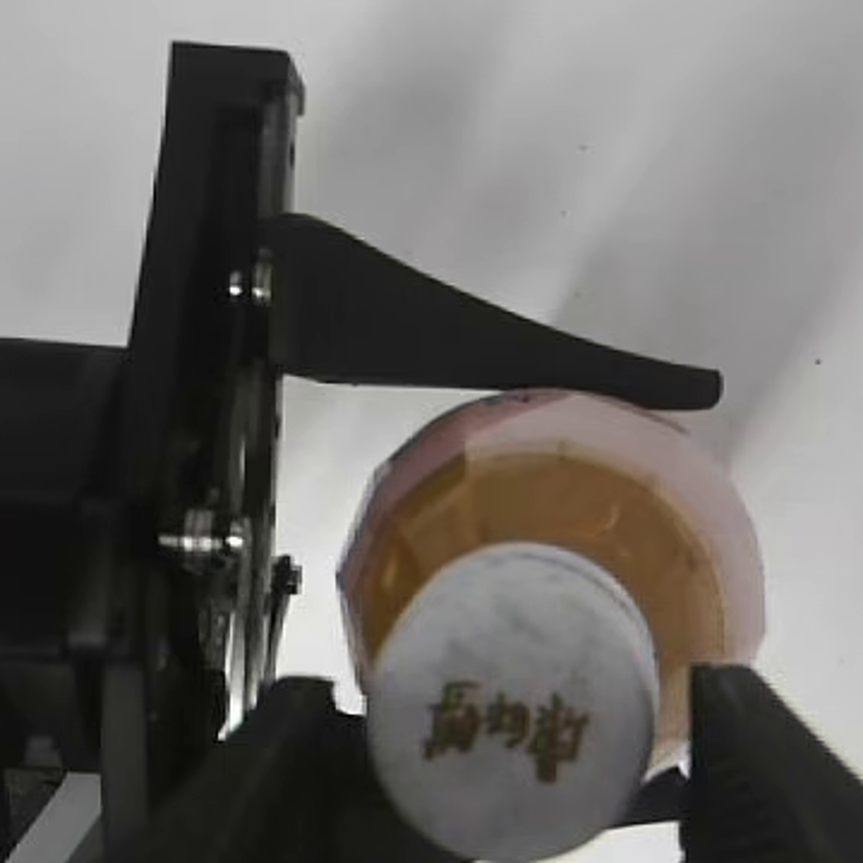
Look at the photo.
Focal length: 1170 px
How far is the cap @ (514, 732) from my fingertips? About 1.5 cm from the cap @ (514, 732).
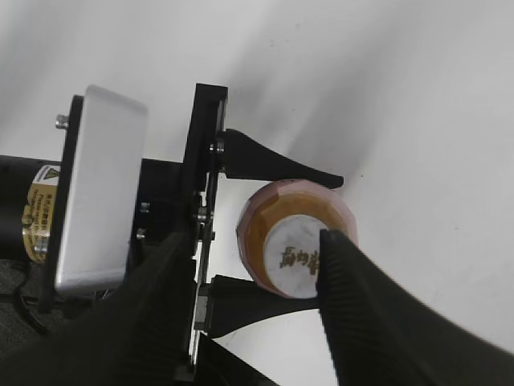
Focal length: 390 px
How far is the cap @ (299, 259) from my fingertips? About 2.7 cm from the cap @ (299, 259).
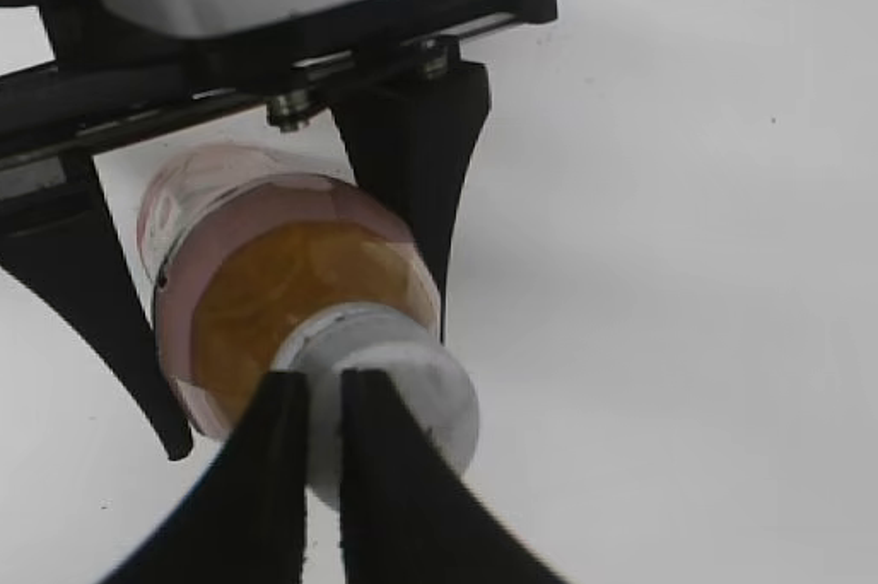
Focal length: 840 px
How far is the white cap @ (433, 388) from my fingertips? About 1.7 cm from the white cap @ (433, 388).
